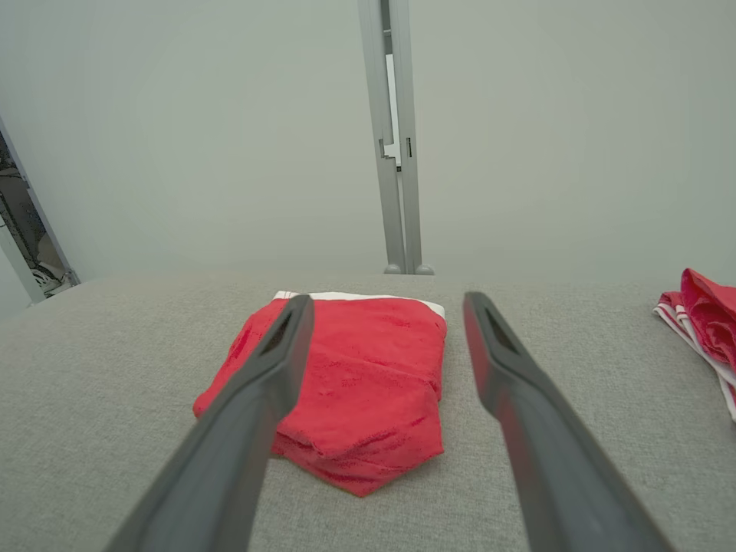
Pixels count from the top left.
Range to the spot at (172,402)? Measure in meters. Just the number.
0.32
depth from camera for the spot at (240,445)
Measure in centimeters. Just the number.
7
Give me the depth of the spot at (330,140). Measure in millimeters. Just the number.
757
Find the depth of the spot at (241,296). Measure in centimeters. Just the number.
49
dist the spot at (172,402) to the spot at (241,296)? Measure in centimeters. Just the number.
19
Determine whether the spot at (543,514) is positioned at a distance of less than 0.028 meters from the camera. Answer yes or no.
no
